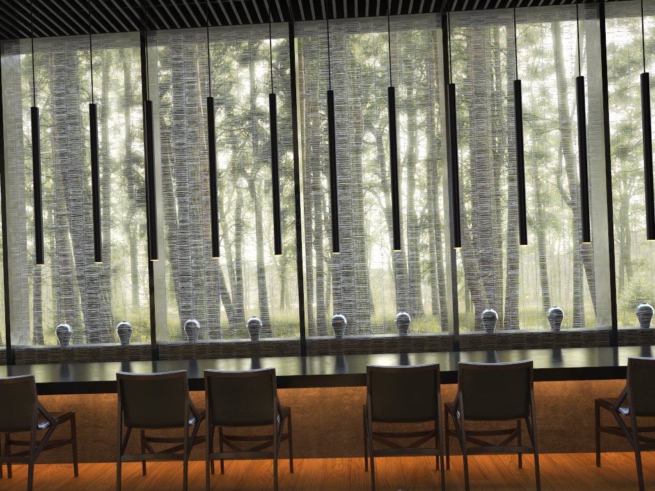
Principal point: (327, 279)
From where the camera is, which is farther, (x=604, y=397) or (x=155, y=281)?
(x=155, y=281)

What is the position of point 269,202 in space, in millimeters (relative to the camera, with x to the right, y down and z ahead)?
(-579, -767, 5661)

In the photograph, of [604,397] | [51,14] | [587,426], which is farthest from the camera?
[51,14]

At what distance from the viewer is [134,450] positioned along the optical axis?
4443 mm

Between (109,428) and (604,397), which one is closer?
(604,397)

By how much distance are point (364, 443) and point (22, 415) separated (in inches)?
91.0

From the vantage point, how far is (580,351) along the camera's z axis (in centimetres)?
468

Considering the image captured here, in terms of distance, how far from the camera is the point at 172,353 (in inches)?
225

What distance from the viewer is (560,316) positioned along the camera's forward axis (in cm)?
550

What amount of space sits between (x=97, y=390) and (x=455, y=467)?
8.66 ft

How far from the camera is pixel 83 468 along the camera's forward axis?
432 centimetres

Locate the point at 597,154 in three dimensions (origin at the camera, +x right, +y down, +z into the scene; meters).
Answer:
(2.61, -1.21, 5.49)

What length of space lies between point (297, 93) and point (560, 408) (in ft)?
12.4

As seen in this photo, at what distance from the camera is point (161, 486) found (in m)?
3.87

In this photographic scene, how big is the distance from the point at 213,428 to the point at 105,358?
8.12 ft

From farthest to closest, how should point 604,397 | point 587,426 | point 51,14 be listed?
point 51,14, point 587,426, point 604,397

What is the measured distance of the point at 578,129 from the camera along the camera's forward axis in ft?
14.1

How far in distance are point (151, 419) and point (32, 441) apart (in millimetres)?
775

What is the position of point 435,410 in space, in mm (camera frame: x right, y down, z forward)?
(685, 834, 3600)

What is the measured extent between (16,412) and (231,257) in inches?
98.0

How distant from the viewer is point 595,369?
3923 millimetres

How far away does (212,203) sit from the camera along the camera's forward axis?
14.5 ft
